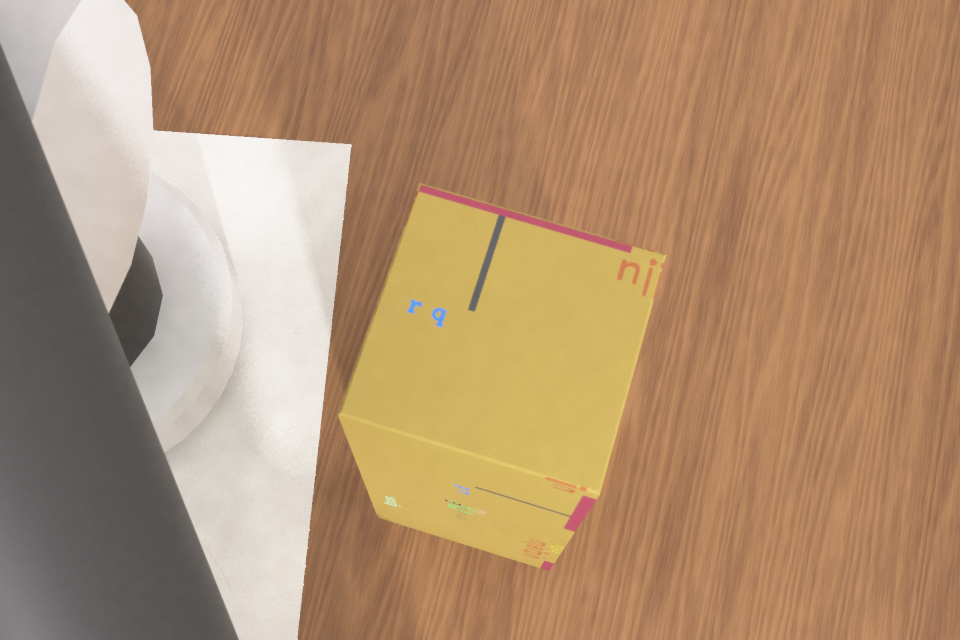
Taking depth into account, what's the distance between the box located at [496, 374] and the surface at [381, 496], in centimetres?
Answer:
13.2
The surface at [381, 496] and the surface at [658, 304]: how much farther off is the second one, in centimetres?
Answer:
9.2
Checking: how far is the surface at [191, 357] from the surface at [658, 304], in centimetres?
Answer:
20.5
